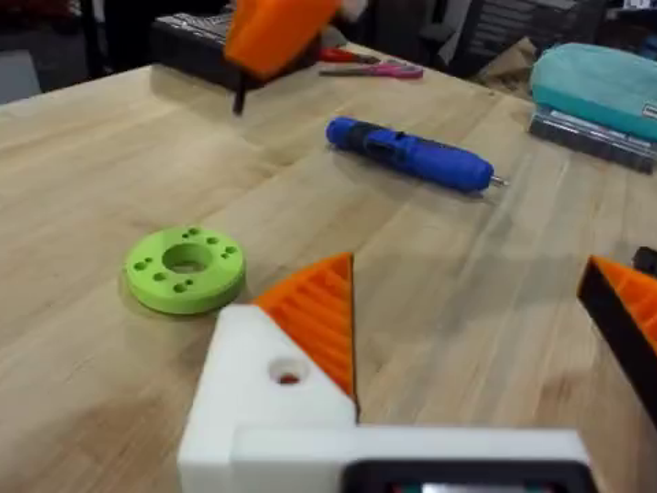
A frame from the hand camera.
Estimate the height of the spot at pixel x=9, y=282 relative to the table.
0.000 metres
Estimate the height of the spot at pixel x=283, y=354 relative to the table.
0.188 metres
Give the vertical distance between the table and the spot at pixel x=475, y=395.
0.000 metres
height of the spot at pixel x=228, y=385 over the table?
0.188 metres
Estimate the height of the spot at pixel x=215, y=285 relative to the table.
0.020 metres
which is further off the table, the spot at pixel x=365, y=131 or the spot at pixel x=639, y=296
the spot at pixel x=639, y=296
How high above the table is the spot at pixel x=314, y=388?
0.190 metres
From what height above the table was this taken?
0.280 metres
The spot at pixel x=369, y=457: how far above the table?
0.202 metres
